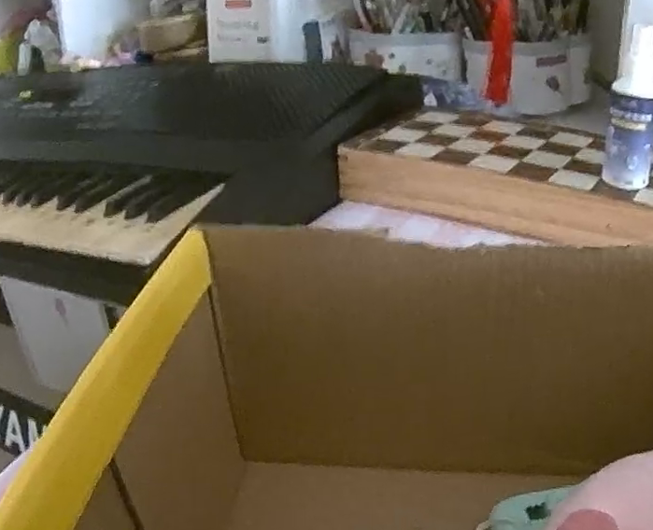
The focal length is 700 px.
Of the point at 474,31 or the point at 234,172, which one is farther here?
the point at 474,31

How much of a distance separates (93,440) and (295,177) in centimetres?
38.4

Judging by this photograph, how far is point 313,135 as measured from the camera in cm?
58.5

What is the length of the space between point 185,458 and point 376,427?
0.276 feet

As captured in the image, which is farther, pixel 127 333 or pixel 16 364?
pixel 16 364

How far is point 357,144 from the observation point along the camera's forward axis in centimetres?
55.3

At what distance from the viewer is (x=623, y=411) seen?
0.252 metres

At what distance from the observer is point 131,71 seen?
860 mm

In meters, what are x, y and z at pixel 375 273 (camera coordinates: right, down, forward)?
(0.017, 0.003, 0.250)

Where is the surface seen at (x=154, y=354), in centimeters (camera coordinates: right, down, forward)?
(-5.4, 2.6, 21.4)

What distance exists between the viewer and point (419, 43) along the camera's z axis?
76.1 centimetres

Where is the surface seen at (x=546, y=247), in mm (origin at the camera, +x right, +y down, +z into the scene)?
(74, -7, 231)

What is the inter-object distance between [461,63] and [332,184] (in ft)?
0.986

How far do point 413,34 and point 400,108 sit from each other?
16.1 centimetres

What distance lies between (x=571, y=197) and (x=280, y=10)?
46.0 cm

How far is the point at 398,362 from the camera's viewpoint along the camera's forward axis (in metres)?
0.264

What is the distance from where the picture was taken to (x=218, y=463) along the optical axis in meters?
0.270

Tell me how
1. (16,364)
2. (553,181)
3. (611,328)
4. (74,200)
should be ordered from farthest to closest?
1. (16,364)
2. (74,200)
3. (553,181)
4. (611,328)

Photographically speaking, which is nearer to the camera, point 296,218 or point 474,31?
point 296,218

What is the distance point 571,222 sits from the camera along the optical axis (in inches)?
18.17

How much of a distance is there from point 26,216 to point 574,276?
0.521 metres

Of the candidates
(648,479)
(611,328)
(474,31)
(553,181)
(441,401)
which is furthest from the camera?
(474,31)

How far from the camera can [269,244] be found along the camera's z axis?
254 mm
